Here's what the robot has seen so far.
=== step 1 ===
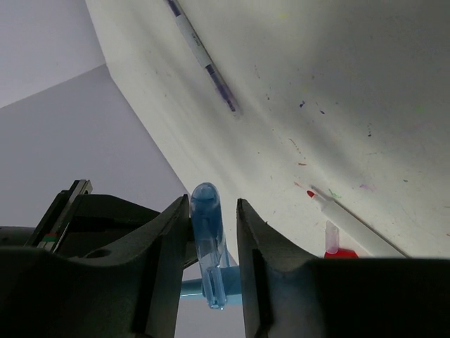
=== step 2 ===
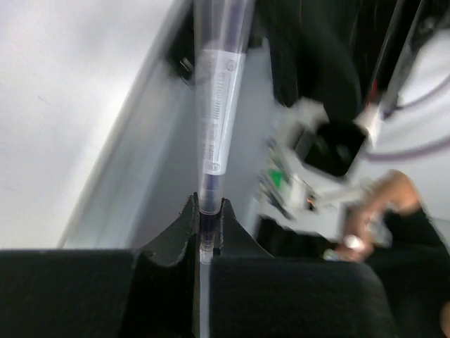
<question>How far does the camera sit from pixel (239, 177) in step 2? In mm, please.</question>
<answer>709 millimetres</answer>
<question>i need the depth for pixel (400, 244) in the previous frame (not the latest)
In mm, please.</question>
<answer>166 millimetres</answer>
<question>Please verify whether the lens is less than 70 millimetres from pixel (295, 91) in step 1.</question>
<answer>no</answer>
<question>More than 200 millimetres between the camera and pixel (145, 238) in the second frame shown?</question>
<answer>yes</answer>
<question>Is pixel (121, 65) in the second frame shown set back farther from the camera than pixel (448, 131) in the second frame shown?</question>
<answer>no</answer>
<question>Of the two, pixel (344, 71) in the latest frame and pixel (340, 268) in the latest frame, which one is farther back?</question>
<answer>pixel (344, 71) in the latest frame</answer>
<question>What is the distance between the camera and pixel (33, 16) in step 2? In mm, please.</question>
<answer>261 millimetres</answer>
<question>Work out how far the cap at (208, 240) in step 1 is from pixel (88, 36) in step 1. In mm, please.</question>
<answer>700 millimetres</answer>
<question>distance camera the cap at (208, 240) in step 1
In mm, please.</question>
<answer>132 millimetres</answer>
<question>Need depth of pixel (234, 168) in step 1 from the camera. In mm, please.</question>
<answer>331 millimetres</answer>
